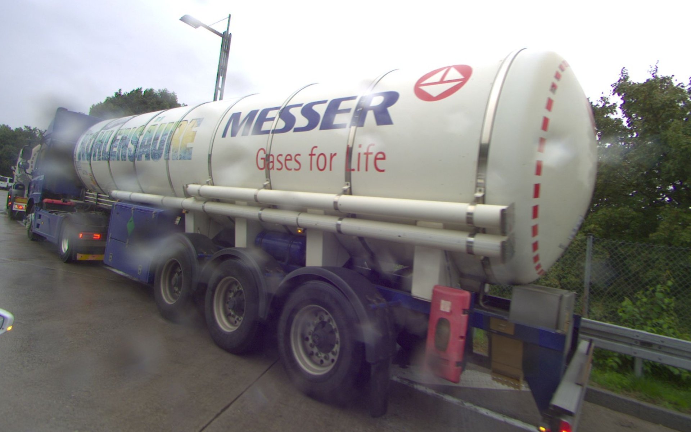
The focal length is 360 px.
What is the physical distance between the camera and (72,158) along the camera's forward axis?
383 inches

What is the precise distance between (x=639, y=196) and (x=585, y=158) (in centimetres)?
761

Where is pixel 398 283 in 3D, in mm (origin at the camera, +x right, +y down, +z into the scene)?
(694, 741, 4748)

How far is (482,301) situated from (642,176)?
7558 mm

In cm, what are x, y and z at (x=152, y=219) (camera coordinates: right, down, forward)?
(-297, -9, 543)

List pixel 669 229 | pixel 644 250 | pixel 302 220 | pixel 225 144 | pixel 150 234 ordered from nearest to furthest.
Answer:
pixel 302 220 → pixel 225 144 → pixel 150 234 → pixel 669 229 → pixel 644 250

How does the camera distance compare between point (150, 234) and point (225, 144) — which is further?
point (150, 234)

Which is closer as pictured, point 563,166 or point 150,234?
point 563,166

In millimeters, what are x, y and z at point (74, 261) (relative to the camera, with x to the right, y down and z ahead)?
(-5462, 688, 7118)

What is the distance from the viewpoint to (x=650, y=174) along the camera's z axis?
8178 mm

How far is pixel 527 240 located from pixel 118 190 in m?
6.83

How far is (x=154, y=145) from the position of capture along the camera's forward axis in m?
5.79

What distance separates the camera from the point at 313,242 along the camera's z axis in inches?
146

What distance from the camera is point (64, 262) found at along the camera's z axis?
23.0ft

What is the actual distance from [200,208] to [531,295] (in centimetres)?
407

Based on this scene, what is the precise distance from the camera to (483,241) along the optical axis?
2434 mm

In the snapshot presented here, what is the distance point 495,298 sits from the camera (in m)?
4.02

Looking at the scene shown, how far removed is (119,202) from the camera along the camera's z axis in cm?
654

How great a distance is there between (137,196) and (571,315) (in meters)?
6.39

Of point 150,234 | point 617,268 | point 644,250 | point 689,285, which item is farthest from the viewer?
point 617,268

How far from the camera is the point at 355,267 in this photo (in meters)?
5.18

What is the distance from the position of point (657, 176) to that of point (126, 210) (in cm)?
1122

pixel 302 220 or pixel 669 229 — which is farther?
pixel 669 229
